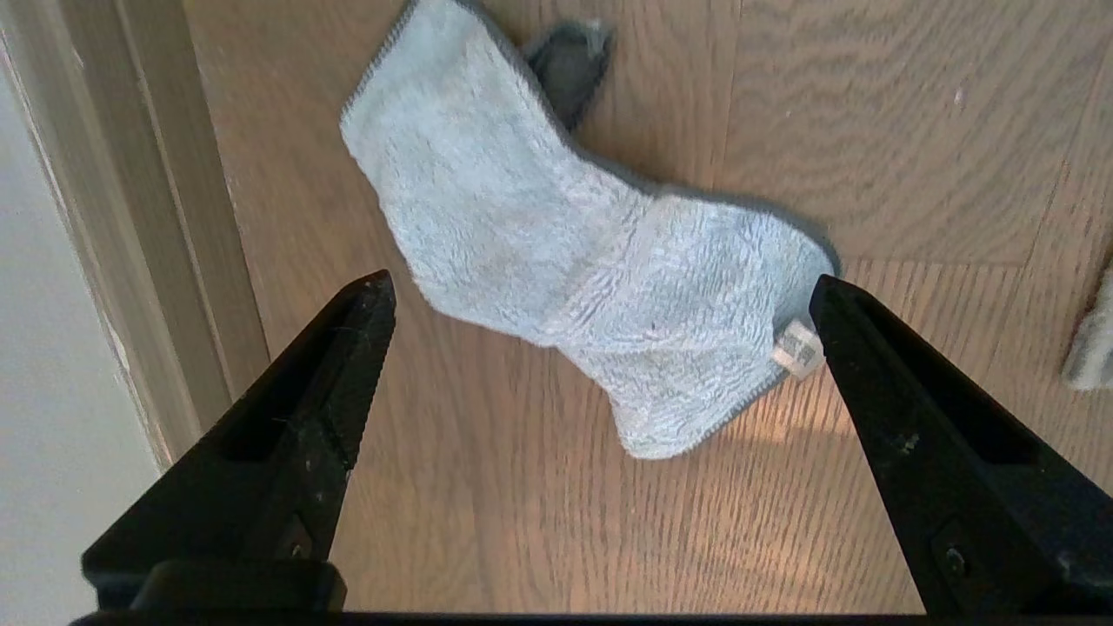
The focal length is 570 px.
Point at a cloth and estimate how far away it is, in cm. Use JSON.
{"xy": [556, 218], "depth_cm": 22.4}
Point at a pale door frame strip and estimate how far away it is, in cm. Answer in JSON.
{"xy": [149, 218], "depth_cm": 24.5}
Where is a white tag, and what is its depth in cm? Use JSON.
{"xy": [800, 348], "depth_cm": 24.7}
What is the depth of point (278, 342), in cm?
31.9
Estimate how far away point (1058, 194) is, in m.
0.216
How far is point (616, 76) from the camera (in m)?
0.229
